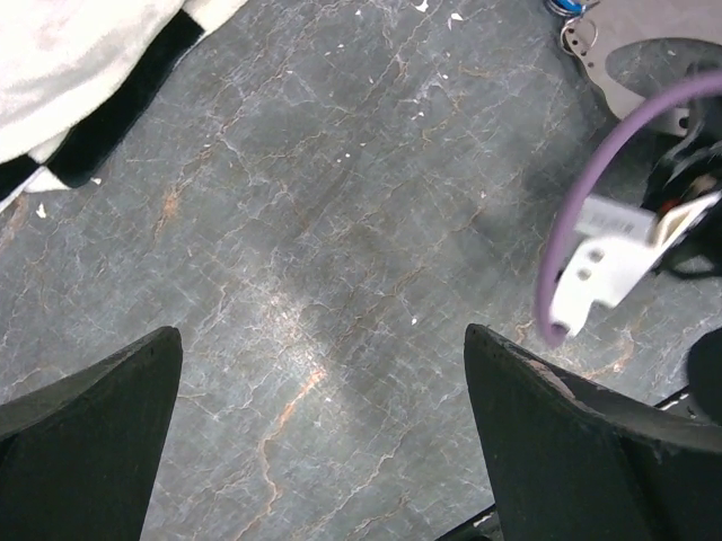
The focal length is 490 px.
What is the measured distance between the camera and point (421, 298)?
1.216 feet

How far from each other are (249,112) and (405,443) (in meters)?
0.276

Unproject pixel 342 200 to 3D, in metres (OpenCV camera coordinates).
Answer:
(-0.014, -0.052, 0.359)

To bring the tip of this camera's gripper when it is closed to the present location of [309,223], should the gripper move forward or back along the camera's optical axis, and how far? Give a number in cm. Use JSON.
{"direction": "forward", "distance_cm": 21.0}

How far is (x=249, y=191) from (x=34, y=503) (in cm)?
29.9

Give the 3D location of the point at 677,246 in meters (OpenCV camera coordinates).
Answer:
(0.181, -0.014, 0.291)

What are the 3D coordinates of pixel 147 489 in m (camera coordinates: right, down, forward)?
(-0.054, 0.055, 0.117)

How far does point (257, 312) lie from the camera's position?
36.2cm

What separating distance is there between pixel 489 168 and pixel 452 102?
5.5 cm

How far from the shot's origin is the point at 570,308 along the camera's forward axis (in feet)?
0.974

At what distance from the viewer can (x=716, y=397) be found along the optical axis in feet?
0.735

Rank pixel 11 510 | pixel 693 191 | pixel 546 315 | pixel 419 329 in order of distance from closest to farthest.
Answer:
pixel 11 510
pixel 693 191
pixel 546 315
pixel 419 329

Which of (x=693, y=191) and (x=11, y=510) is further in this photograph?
(x=693, y=191)

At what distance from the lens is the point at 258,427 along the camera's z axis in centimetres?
37.1

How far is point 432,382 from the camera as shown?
14.87 inches

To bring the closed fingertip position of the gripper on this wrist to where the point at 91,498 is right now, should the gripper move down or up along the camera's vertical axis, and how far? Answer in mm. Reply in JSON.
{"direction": "down", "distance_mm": 25}

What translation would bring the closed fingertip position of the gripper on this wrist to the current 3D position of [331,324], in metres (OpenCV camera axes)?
(-0.011, 0.021, 0.219)

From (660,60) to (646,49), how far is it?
13 mm

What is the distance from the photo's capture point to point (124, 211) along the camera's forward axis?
0.347 meters

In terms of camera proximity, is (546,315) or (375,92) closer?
(546,315)

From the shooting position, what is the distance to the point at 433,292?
1.217 feet

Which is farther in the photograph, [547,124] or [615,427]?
[547,124]

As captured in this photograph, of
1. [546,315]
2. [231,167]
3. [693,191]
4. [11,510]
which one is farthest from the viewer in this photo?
[231,167]

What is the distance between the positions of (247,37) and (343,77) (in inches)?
2.90

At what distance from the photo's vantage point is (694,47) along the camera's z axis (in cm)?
36.8

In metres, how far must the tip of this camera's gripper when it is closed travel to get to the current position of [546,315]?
0.207

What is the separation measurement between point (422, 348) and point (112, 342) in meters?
0.235
